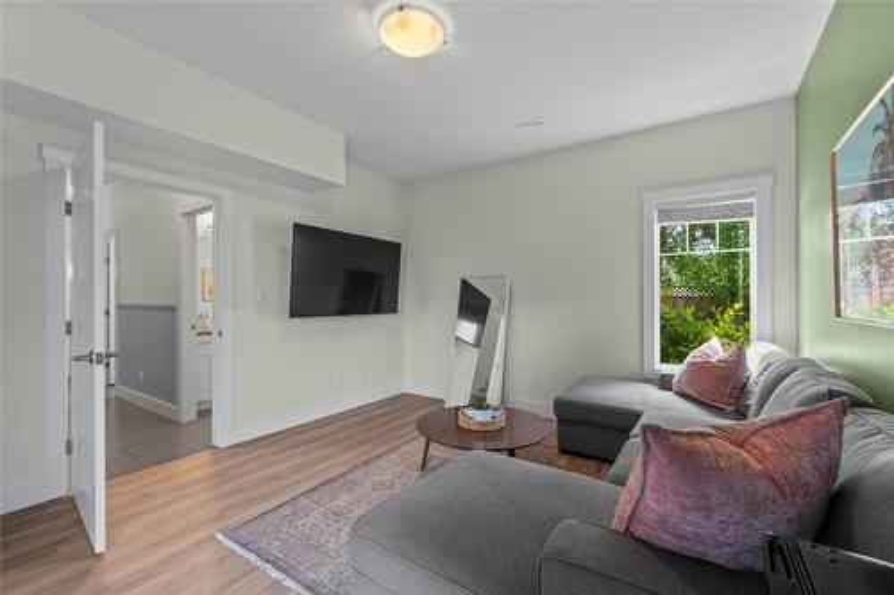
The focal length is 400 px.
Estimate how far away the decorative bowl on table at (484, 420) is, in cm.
237.7
